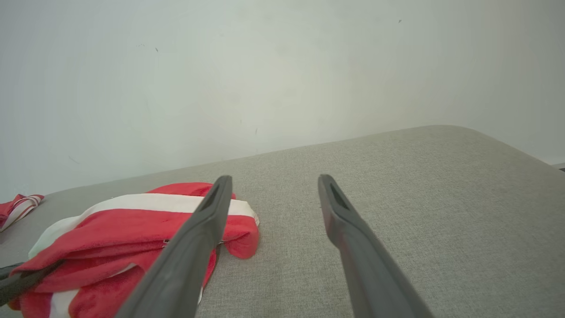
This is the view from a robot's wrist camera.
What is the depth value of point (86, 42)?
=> 482 mm from the camera.
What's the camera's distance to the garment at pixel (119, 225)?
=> Looks like 173 mm.
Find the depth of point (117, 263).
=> I'd say 164 mm.
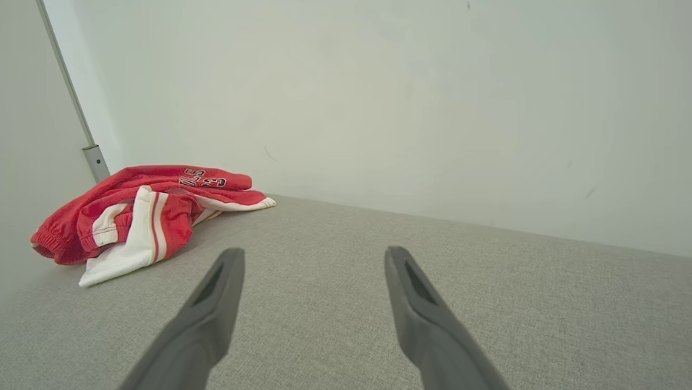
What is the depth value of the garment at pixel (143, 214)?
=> 362 mm from the camera.
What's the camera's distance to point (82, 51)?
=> Looks like 921 mm.
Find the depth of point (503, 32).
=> I'd say 472 mm.
